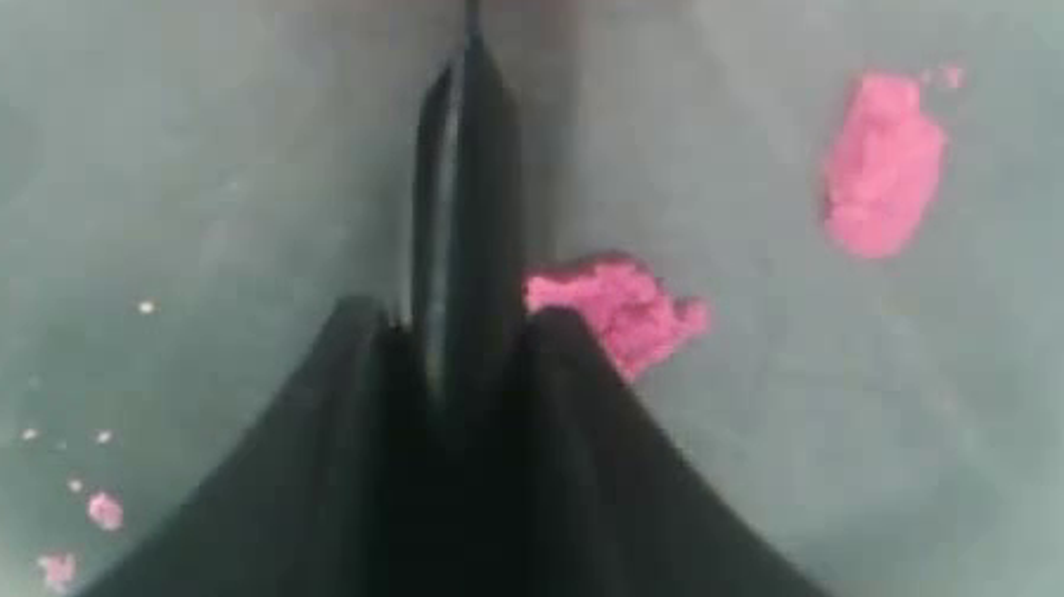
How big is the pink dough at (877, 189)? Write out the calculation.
True size ~ 2.1 cm
Edge pixels: (856, 254), (913, 81)
Size in the image = sqrt((913 - 856)**2 + (254 - 81)**2) = 182 px
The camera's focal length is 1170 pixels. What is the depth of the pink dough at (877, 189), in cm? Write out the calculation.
Depth = focal length * true size / size in the image = 1170 * 2.1 / 182 = 13.5 cm
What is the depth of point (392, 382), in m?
0.115
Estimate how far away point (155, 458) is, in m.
0.138
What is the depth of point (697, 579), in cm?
7.7
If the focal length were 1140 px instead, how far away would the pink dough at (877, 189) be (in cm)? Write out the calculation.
Depth = focal length * true size / size in the image = 1140 * 2.1 / 182 = 13.2 cm
